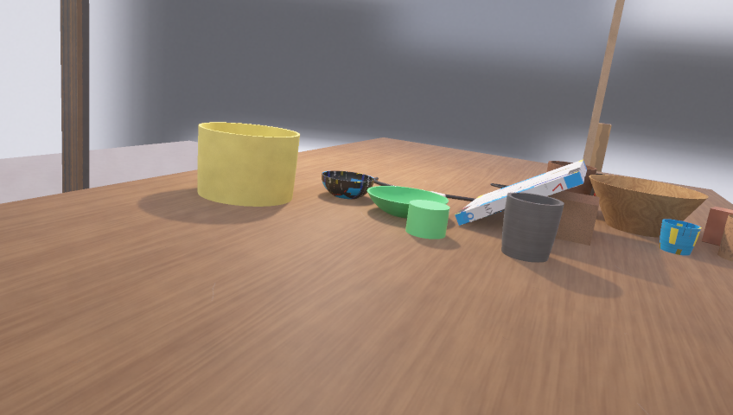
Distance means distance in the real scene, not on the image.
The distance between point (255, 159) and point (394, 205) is 7.7 inches.
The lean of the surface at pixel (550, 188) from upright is 0°.
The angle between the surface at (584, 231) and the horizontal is 90°.
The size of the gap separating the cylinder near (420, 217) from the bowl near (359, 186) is 5.2 inches.
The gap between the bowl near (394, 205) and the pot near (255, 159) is 4.2 inches.
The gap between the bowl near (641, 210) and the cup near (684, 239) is 0.8 inches.
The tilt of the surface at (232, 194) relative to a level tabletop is 87°.
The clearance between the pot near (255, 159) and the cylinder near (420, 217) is 7.0 inches.
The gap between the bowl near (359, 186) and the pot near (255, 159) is 1.9 inches.
